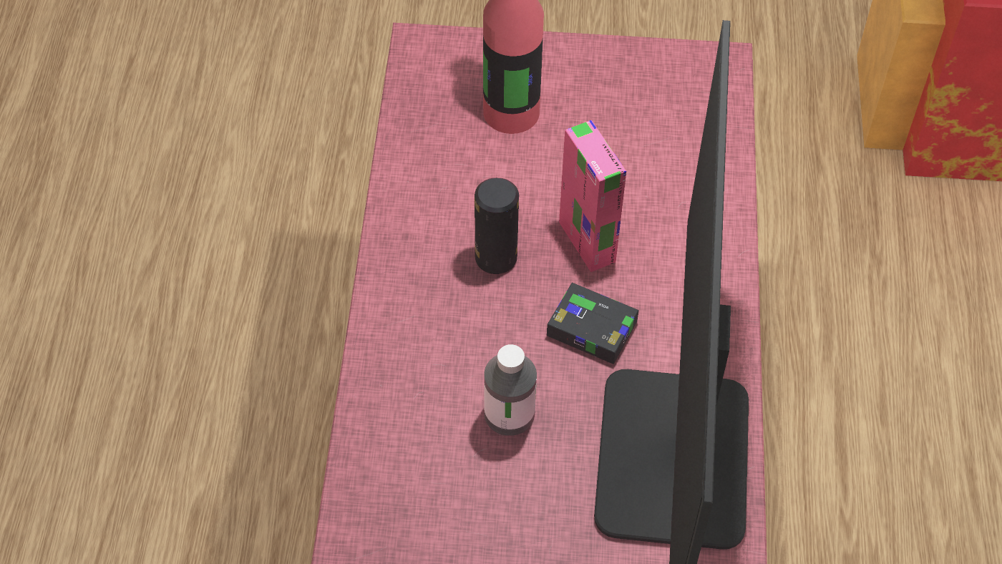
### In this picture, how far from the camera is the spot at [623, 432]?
I'd estimate 1.8 meters.

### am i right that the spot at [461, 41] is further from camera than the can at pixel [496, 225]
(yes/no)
Yes.

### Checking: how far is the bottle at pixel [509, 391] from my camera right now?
It's 1.8 meters away.

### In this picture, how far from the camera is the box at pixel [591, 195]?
Around 1.9 meters.

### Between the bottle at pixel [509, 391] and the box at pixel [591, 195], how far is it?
roughly 0.3 meters

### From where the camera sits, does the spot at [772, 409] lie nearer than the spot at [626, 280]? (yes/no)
No.

